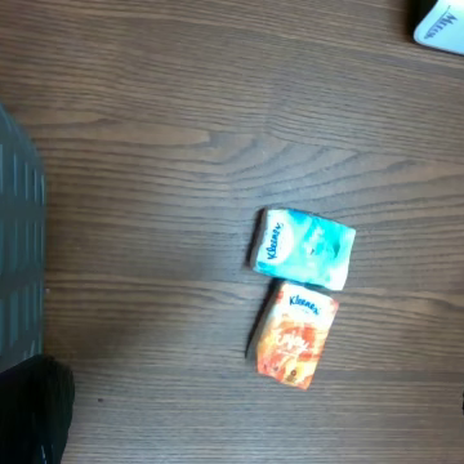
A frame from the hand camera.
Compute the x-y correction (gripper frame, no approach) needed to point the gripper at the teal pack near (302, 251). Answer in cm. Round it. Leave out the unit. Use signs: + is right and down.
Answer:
(3, 9)
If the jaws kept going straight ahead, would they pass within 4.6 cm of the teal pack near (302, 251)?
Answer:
nope
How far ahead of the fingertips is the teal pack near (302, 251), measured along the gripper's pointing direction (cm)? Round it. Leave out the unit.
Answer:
22
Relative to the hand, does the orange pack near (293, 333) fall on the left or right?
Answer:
right
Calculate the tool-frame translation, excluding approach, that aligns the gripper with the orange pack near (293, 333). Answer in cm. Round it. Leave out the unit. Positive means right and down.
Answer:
(2, 14)
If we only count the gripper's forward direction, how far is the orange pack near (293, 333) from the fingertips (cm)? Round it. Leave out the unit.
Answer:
19
